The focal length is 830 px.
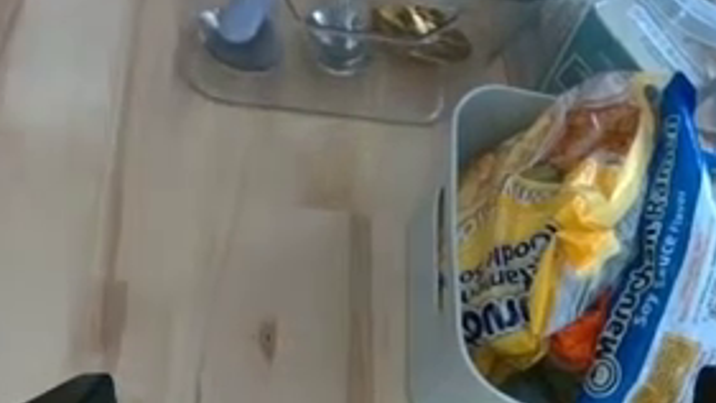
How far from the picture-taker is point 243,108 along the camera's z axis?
1.365 feet

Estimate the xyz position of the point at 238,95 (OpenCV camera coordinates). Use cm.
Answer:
(-5.9, -5.1, 41.6)

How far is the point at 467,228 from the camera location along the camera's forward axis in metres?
0.336

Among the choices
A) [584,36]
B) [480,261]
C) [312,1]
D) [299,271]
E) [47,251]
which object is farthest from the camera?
[312,1]

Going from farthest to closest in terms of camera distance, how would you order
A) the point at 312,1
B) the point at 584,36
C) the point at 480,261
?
the point at 312,1
the point at 584,36
the point at 480,261

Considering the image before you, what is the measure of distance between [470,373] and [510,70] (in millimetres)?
221

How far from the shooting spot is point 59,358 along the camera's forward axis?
0.331m

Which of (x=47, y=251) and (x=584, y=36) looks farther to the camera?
(x=584, y=36)

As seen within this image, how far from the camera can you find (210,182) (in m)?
0.390

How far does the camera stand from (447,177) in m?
0.339

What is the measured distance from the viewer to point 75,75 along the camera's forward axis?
1.312ft

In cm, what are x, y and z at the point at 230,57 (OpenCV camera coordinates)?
(-6.3, -7.0, 41.9)

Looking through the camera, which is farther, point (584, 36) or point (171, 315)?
point (584, 36)

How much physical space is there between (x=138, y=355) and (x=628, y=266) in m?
0.197

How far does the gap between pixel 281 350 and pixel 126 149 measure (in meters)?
0.119

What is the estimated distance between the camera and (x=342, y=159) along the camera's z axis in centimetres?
41.7

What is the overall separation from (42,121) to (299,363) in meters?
0.162

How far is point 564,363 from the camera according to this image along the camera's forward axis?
31.1 cm

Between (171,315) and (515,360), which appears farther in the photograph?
(171,315)

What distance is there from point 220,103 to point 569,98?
17.0 cm

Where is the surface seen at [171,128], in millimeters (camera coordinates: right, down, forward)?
(-89, -34, 399)

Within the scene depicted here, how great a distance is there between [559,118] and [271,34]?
162 millimetres

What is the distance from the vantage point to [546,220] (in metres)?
0.303
